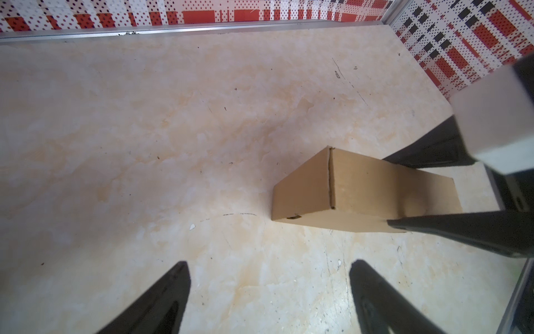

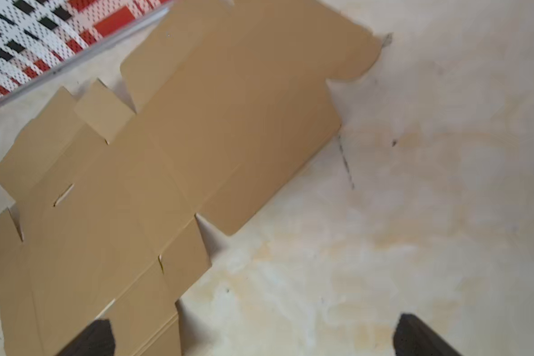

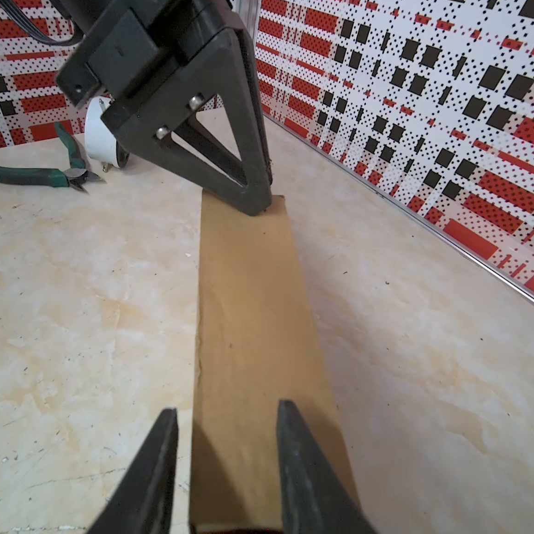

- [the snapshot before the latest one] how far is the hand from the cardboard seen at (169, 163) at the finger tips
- It's 223 mm.
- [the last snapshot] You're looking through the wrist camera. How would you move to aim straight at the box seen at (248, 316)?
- Go 12 mm right and 8 mm up.
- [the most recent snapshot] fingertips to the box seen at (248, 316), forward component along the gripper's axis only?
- Estimated 41 mm.
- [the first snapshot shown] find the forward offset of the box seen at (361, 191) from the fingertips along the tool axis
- 66 mm forward.
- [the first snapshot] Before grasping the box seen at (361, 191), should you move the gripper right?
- yes
